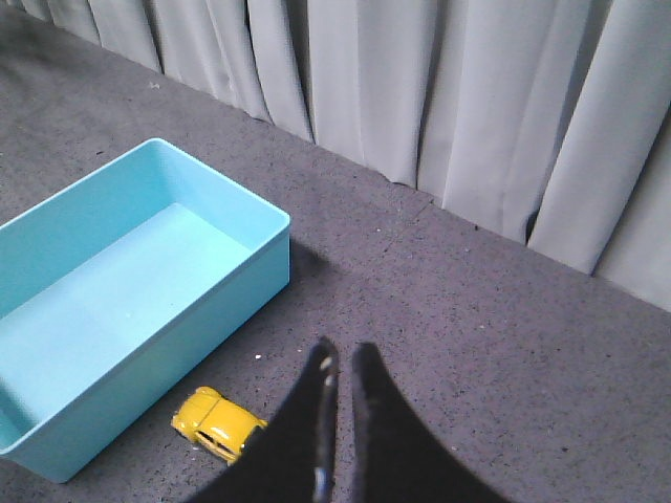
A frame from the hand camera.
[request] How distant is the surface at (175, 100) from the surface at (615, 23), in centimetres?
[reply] 69 centimetres
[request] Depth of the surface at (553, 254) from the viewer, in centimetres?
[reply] 60 centimetres
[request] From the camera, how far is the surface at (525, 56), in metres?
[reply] 0.46 metres
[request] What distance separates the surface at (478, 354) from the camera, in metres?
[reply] 0.53 metres
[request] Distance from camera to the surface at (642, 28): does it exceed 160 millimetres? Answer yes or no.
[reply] yes
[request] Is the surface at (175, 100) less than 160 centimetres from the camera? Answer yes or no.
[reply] yes
